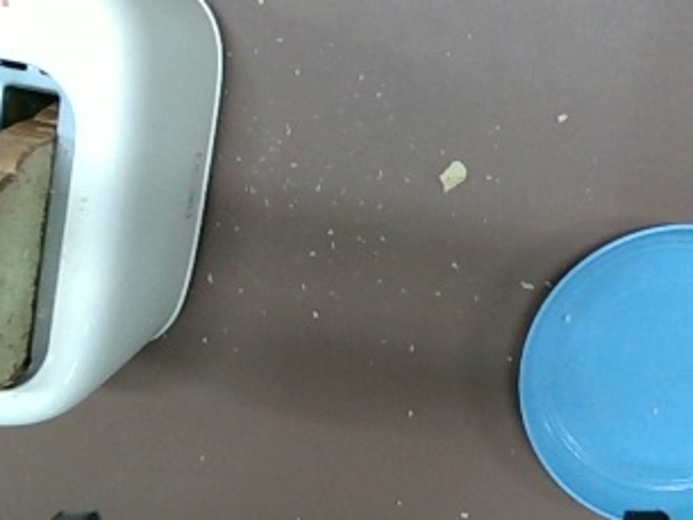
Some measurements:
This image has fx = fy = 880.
What's the z-distance of the point at x=639, y=107 from the camera? Round it. Say it as you would aloud.

Fifty-two centimetres

Between the point at x=67, y=94 and the point at x=262, y=400, which is nearer the lens?

The point at x=67, y=94

What distance is the point at x=278, y=505 from the camera at? Round it. Say it as you would aloud.

Sixty centimetres

whats closer to the camera the point at x=164, y=12 or the point at x=369, y=191

The point at x=164, y=12

